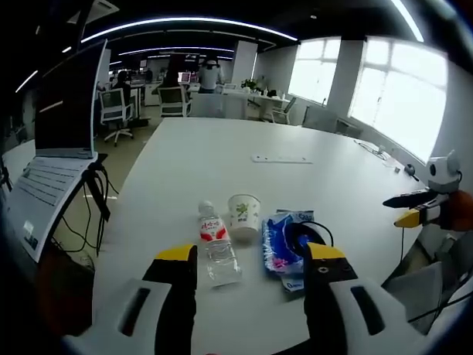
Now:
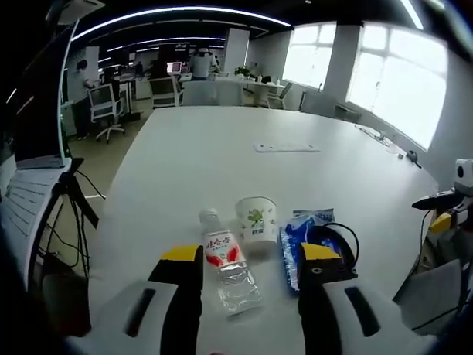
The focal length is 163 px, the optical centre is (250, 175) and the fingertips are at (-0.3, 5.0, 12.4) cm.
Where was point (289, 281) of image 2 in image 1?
[265, 263]
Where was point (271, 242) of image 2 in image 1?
[253, 229]
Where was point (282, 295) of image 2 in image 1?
[260, 274]
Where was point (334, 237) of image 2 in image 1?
[311, 234]
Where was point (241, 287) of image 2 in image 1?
[226, 264]
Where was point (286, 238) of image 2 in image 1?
[267, 231]
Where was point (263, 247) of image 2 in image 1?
[247, 234]
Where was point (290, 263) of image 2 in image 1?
[268, 251]
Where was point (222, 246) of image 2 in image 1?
[213, 227]
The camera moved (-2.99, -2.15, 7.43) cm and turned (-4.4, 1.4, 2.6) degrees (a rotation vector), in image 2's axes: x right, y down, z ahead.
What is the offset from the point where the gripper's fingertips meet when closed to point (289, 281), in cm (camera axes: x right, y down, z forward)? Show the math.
Same point in image 1: (265, 263)
Lens distortion: too large to triangulate
Depth ≈ 20.2 cm
Right of the camera ≈ 5.8 cm
Down from the camera ≈ 16.0 cm
From the fingertips = (right, down, depth) − fingertips = (5.8, 16.0, 20.2) − (-0.3, 5.0, 12.4) = (6.1, 11.0, 7.8) cm
Is that point where the fingertips would close? no
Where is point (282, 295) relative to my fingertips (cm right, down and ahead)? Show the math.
Same point in image 1: (260, 274)
Lens distortion: too large to triangulate
Depth ≈ 19.5 cm
Right of the camera ≈ 4.8 cm
Down from the camera ≈ 18.4 cm
From the fingertips = (right, down, depth) − fingertips = (4.8, 18.4, 19.5) − (-0.3, 5.0, 12.4) = (5.1, 13.4, 7.1) cm
Is that point where the fingertips would close? no
